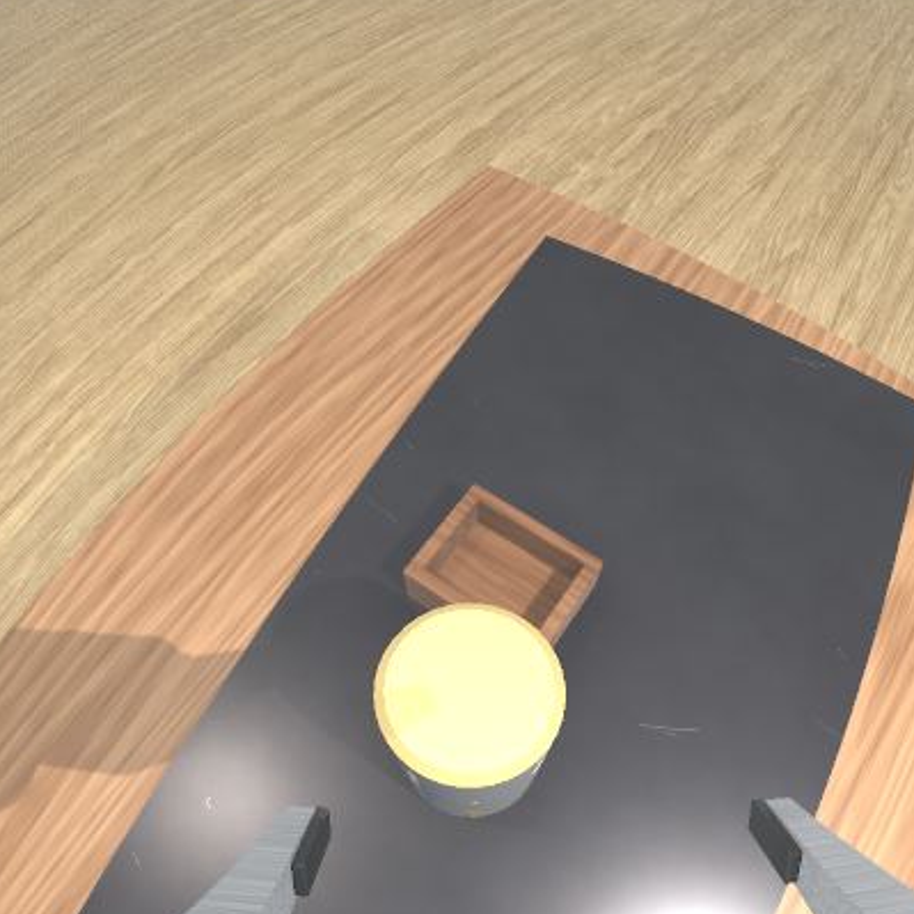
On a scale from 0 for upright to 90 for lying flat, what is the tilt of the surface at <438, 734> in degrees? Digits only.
90
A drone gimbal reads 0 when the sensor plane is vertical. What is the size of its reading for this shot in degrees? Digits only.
57
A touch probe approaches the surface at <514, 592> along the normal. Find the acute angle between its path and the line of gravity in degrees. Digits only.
0
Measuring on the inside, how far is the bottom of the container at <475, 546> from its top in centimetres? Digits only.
2.4
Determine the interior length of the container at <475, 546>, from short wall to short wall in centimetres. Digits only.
6.5
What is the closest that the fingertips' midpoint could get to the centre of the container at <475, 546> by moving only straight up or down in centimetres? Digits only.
14.1
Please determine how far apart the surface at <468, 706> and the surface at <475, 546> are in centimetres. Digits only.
16.3
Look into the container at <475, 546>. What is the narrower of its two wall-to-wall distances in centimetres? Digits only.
4.7
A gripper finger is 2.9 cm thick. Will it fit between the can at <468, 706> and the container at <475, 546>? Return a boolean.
false
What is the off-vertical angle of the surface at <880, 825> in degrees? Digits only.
90
